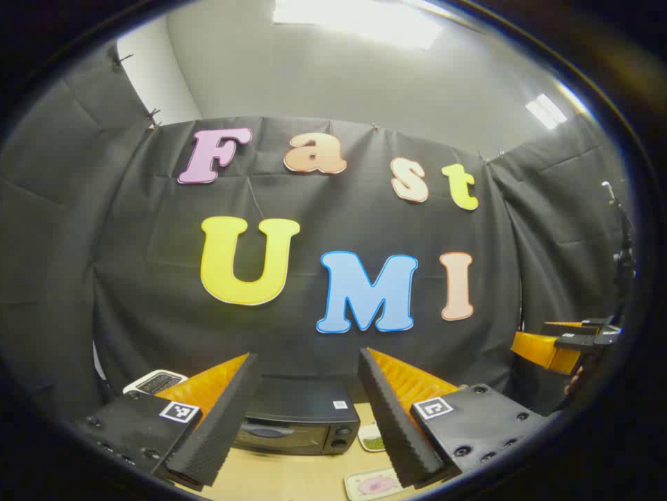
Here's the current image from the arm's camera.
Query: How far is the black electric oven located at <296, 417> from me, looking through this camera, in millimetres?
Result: I'd estimate 339 mm.
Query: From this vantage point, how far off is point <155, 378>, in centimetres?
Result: Looks like 38.2 cm.
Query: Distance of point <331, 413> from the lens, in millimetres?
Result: Its depth is about 369 mm.
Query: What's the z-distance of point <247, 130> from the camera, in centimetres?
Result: Roughly 81.9 cm.
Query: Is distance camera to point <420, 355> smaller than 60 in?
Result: yes
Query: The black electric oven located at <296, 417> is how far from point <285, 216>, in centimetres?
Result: Estimated: 69.1 cm.
